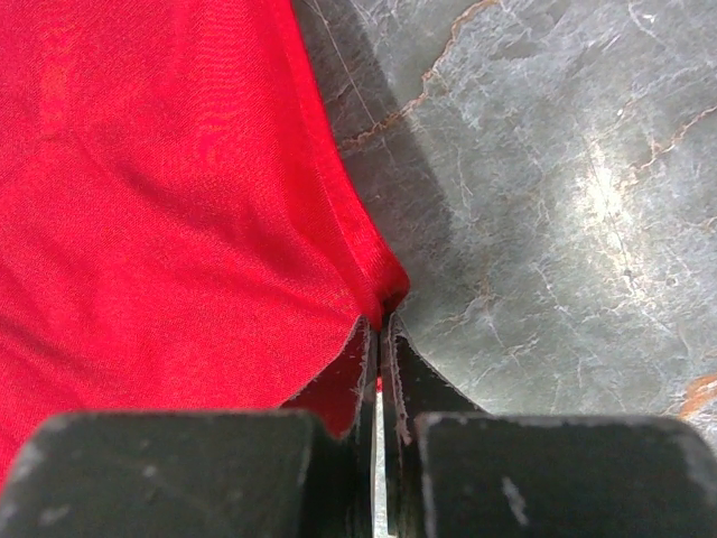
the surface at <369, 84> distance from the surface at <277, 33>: 3.0 centimetres
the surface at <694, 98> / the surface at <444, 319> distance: 8.7 centimetres
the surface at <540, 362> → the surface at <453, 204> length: 5.4 centimetres
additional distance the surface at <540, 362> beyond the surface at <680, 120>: 2.8 centimetres
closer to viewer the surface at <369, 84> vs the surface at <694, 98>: The surface at <694, 98>
